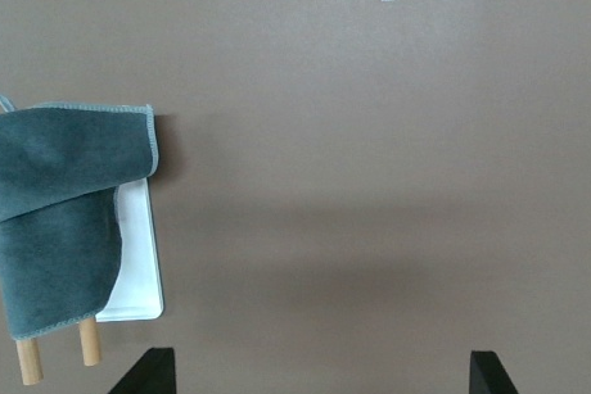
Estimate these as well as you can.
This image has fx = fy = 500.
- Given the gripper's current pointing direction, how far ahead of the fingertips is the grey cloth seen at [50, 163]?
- The grey cloth: 26.1 centimetres.
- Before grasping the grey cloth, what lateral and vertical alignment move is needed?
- Just 25.0 centimetres to the left and 4.7 centimetres up.
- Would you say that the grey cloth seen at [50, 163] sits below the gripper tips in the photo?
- No.
